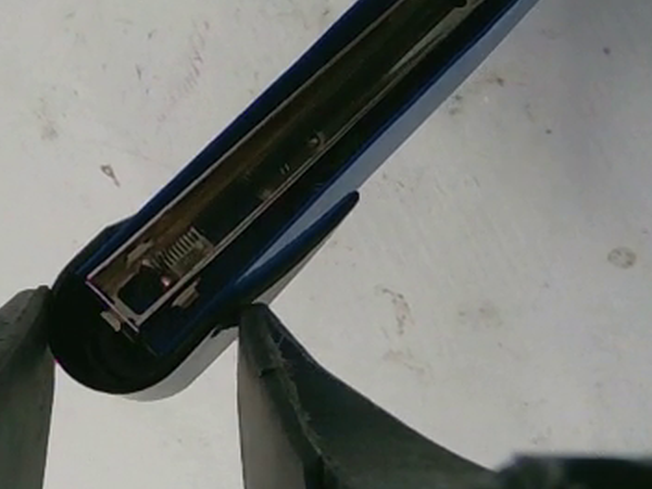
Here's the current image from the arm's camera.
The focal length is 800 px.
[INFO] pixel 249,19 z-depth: 26.3 cm.
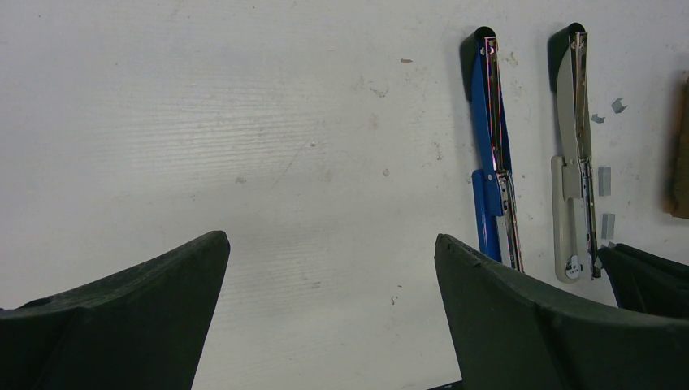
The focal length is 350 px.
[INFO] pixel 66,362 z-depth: 6.3 cm.
